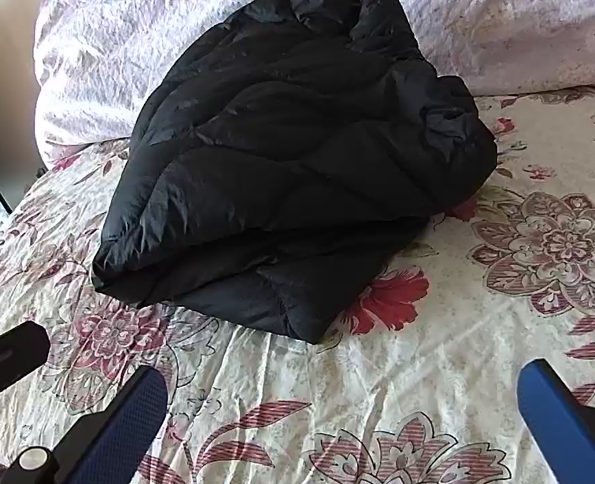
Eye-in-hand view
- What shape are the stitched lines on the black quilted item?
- The stitched lines are wavy.
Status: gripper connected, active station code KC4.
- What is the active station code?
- The active station code is KC4.
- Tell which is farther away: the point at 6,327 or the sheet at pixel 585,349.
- The point at 6,327.
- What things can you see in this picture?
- I can see a black quilted item, a floral sheet, some pale bunched fabric behind it, and parts of the gripper.
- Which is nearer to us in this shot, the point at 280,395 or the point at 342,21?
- The point at 280,395 is closer.
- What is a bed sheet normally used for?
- It is normally used to cover a mattress so that someone can lie on it comfortably.
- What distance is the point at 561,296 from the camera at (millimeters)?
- The point at 561,296 sits about 239 millimeters away.
